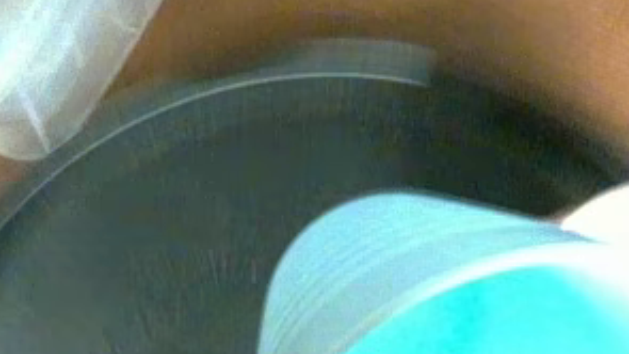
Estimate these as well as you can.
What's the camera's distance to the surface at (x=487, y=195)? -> 0.299 m
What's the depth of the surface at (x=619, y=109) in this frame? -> 0.314 m
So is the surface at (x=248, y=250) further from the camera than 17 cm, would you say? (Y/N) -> Y
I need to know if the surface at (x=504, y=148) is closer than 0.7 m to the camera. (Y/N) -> Y
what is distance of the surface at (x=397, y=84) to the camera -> 0.286 m
